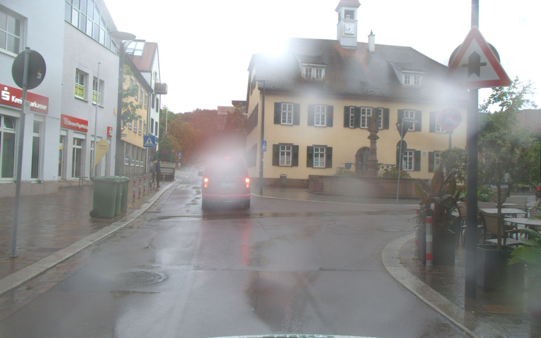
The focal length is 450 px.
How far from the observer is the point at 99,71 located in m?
25.6

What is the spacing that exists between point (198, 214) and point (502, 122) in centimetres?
3920

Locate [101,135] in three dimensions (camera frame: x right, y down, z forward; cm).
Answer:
(-1114, -191, 2914)

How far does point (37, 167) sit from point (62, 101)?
6675 mm

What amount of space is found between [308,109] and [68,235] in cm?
2745

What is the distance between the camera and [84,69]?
87.8 feet

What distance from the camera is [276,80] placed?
3562 centimetres

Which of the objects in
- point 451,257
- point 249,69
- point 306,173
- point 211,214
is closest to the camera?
point 451,257

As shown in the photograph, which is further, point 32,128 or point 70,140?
point 70,140

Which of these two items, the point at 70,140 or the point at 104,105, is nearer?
the point at 70,140

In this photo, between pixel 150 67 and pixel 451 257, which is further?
pixel 150 67

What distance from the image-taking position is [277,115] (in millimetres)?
34902

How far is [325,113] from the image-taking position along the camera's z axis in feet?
117

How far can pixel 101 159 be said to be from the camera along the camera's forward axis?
27.7 m

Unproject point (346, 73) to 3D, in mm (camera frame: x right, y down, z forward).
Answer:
(5965, -7375, 37861)

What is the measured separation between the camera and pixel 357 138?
35.8 m

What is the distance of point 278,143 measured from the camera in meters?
34.9

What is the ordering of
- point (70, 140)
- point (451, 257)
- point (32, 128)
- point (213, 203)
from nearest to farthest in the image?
point (451, 257) → point (213, 203) → point (32, 128) → point (70, 140)

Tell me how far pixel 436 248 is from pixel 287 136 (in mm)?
28144

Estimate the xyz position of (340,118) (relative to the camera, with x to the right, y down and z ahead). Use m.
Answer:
(5.14, -3.57, 35.60)

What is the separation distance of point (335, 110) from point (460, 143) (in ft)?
35.2

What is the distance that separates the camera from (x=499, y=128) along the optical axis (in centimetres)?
4295

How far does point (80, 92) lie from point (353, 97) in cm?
1957
